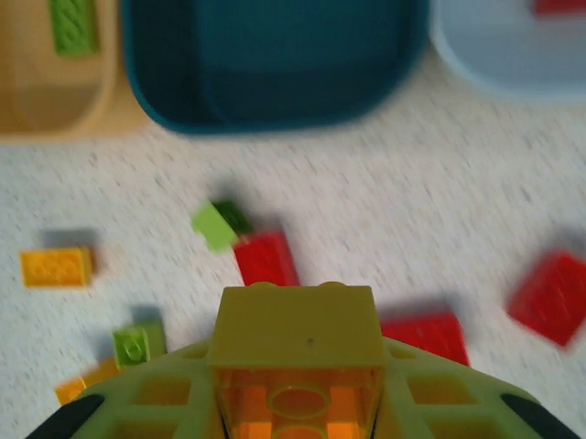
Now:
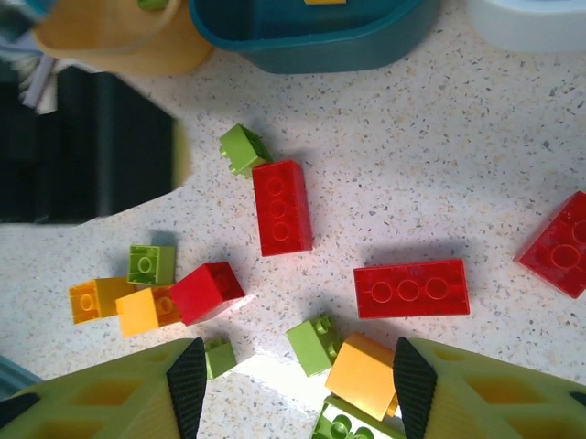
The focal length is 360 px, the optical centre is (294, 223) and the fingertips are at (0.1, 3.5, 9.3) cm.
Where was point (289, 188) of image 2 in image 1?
[275, 259]
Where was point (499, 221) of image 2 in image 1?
[488, 274]
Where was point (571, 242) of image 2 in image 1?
[558, 296]
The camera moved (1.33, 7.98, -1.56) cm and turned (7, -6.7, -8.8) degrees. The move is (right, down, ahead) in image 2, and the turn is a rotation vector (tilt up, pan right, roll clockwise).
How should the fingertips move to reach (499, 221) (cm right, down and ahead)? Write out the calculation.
Same point in image 1: (488, 274)
Lens distortion: small
Without the rotation = (488, 274) rotated by (-7, 6.7, 8.8) degrees = (539, 362)
Shift in y = 362 - 221 = 141 px
Pixels from centre = 362 - 223 = 139 px
Depth = (focal length * move down - pixels from centre * move ahead) / shift = (360 * 7.98 - 139 * (-1.56)) / 141 = (2872.8 - (-216.84)) / 141 = 3089.64 / 141 = 21.9 cm
Right of the camera = (x - centre x) * depth / focal length = (499 - 294) * 21.9 / 360 = 12.5 cm
Down from the camera = (y - centre y) * depth / focal length = (221 - 223) * 21.9 / 360 = -0.1 cm
Offset = (right, down, depth) - fingertips = (12.5, -0.1, 21.9) - (0.1, 3.5, 9.3) = (12.4, -3.6, 12.6) cm
Would closing now pinch that exact spot? no
